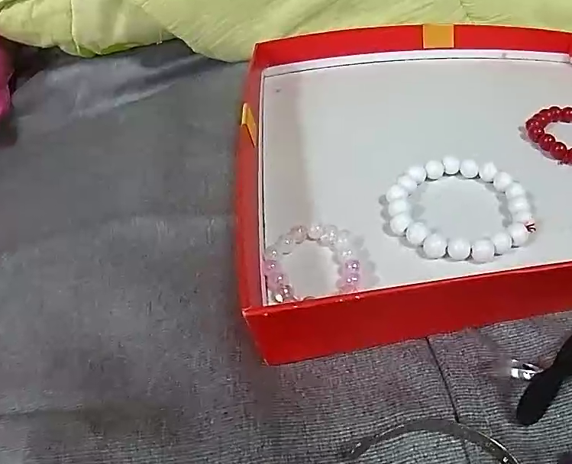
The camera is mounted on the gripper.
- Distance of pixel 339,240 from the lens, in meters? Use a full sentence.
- The distance from the camera to pixel 339,240 is 0.195 meters.
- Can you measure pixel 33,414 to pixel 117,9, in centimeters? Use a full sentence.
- The vector from pixel 33,414 to pixel 117,9 has a length of 35.3 centimeters.
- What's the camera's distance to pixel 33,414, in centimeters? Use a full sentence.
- From the lens, pixel 33,414 is about 16.2 centimeters away.
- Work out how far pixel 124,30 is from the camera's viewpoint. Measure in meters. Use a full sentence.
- From where the picture was taken, pixel 124,30 is about 0.396 meters away.
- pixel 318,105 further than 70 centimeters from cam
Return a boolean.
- false
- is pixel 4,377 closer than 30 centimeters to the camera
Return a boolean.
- true
